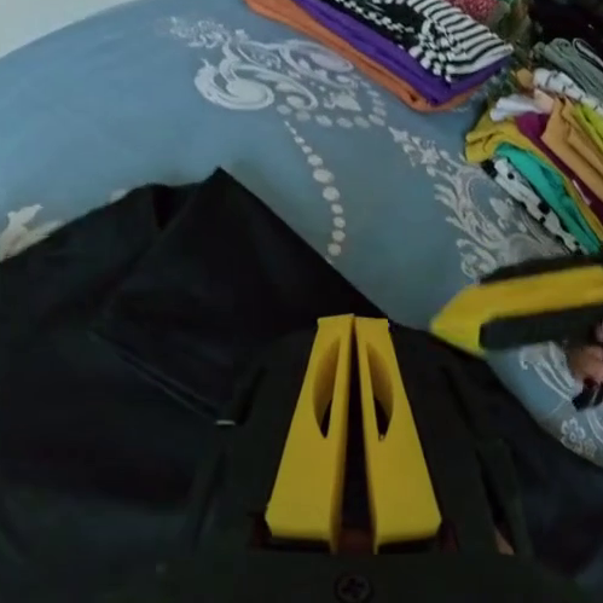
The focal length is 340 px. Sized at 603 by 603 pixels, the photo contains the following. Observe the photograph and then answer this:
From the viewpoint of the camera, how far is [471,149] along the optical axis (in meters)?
0.54

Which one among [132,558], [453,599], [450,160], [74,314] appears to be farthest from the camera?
[450,160]

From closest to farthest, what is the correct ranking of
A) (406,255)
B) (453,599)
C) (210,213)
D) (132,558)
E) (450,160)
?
(453,599) < (132,558) < (210,213) < (406,255) < (450,160)

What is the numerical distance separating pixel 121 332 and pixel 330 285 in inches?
7.68

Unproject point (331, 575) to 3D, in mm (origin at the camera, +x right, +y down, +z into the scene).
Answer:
(3, 45, 45)

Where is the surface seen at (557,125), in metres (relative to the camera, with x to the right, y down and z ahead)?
(0.413, -0.312, 0.424)

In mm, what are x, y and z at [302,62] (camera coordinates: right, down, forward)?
(-12, -447, 555)

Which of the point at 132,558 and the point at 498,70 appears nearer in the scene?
the point at 132,558

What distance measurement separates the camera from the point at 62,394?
0.770 ft

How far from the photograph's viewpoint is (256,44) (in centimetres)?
54.7

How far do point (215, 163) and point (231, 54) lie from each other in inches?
11.49

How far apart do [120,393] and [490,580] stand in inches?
10.73

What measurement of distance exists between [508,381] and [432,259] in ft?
0.59

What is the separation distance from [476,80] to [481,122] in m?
0.09

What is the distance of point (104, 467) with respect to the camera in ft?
0.72

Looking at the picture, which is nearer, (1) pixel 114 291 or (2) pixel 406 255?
(1) pixel 114 291

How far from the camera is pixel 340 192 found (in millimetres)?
419

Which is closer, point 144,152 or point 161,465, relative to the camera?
point 161,465

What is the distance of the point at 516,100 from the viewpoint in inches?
19.28

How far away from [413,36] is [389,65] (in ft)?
0.24

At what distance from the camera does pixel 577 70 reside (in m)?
0.62

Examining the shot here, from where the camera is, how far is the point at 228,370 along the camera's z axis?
270 millimetres

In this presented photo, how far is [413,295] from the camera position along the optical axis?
37.5cm
